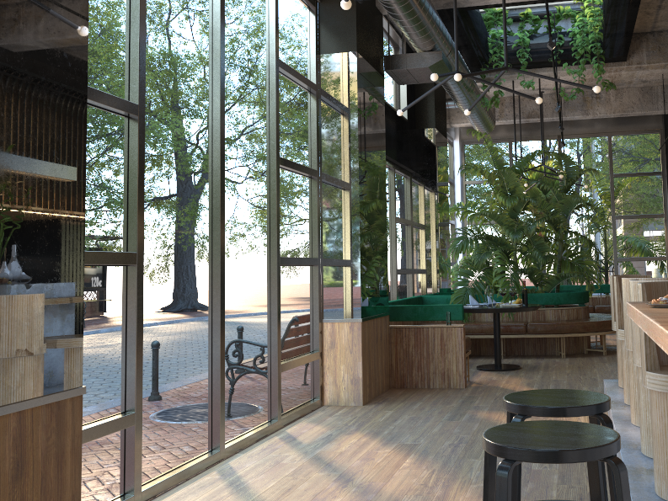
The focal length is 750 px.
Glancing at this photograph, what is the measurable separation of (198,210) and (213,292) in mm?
570

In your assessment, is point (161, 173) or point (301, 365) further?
point (301, 365)

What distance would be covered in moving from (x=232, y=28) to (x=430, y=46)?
2.75 meters

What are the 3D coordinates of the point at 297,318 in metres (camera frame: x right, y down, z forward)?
(-0.30, 0.59, 6.61)

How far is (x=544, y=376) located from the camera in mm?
8124

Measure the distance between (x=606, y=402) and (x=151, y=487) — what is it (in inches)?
105

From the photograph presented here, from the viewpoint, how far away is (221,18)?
519 centimetres

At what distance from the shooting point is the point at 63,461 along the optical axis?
305 centimetres

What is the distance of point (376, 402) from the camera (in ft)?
22.9

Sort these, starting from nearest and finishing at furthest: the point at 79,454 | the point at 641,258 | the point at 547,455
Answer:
the point at 547,455 < the point at 79,454 < the point at 641,258

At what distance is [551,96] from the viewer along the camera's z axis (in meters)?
13.5

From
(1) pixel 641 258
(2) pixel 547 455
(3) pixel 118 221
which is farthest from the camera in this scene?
(1) pixel 641 258

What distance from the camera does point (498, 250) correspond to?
1038cm

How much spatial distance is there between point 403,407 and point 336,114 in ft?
9.00

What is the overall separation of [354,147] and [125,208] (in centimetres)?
311

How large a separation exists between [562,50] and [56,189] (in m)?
8.35

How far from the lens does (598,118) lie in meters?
13.5

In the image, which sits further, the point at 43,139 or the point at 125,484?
the point at 125,484

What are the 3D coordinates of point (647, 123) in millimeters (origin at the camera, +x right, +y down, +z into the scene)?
(5985, -2425, 13643)

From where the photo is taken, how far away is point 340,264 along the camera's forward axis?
6967 millimetres

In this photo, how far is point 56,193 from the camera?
9.91 feet

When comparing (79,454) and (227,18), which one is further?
(227,18)

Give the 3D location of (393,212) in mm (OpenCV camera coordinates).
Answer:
(790, -501, 9862)
